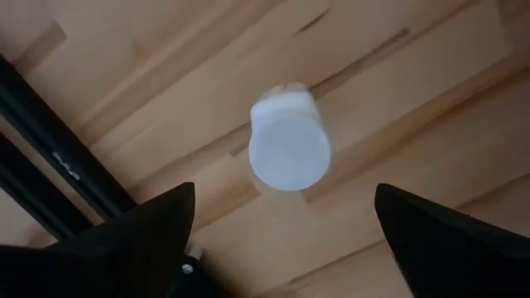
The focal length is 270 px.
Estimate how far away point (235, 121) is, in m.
0.21
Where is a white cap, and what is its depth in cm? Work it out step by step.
Position in the image: (290, 150)
Endpoints: (249, 144), (325, 132)
Size in the image = sqrt((325 - 249)^2 + (144 - 132)^2) = 77 px
Actual size: about 3.5 cm
Distance from the camera = focal length * actual size / size in the image = 270 * 3.5 / 77 = 12.3 cm
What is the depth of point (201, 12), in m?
0.18
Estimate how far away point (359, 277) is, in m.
0.25
